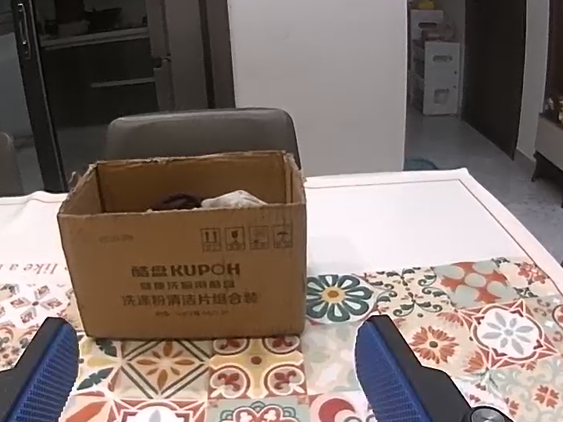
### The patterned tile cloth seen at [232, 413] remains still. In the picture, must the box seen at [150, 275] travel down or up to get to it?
Down.

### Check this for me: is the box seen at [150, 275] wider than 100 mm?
Yes.

